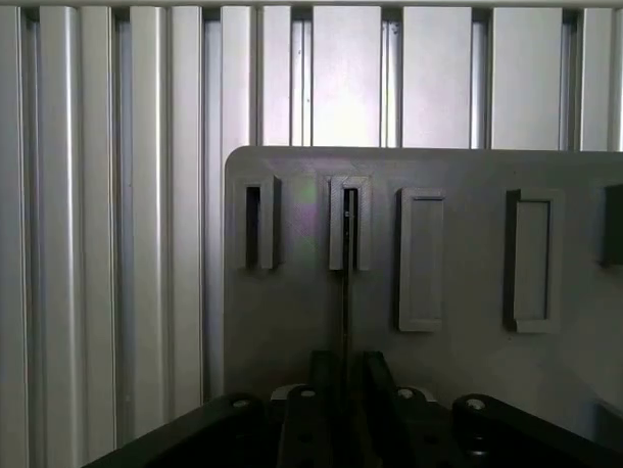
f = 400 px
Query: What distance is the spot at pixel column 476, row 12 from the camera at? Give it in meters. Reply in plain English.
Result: Seen from the camera, the spot at pixel column 476, row 12 lies at a depth of 0.178 meters.
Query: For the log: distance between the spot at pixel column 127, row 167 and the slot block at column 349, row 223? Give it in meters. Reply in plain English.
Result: The spot at pixel column 127, row 167 and the slot block at column 349, row 223 sit about 0.105 meters from each other.
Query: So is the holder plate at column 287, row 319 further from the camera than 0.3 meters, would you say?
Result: no
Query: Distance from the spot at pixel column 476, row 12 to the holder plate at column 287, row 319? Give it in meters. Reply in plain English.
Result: The segment joining the holder plate at column 287, row 319 and the spot at pixel column 476, row 12 has a length of 0.159 meters.
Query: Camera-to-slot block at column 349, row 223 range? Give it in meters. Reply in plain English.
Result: Relative to the camera, the slot block at column 349, row 223 sits at a depth of 0.150 meters.
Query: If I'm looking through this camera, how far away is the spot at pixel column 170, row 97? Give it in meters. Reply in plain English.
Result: The spot at pixel column 170, row 97 is at a depth of 0.179 meters.
